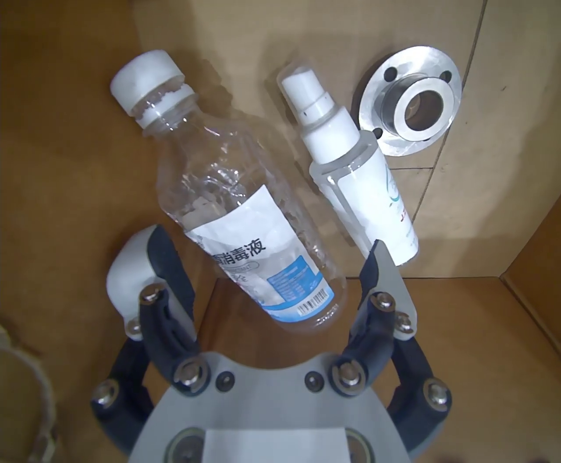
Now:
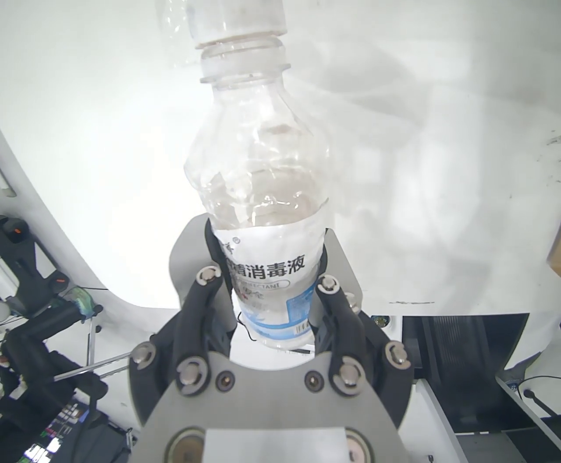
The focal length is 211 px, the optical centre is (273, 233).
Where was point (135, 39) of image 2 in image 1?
out of view
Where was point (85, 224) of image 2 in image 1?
out of view
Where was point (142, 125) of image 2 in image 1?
out of view
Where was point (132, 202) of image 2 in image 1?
out of view
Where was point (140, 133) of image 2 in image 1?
out of view
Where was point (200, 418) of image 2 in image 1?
on the gripper
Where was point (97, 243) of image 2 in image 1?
out of view
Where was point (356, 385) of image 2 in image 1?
on the gripper
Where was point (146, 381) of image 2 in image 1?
on the gripper
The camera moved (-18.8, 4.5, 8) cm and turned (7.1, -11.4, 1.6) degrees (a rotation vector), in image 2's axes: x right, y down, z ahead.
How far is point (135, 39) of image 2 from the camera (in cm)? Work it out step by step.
In image 1: out of view, so can't triangulate
Depth ≈ 12.0 cm
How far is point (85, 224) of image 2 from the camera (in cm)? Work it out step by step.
In image 1: out of view, so can't triangulate
Depth ≈ 21.6 cm
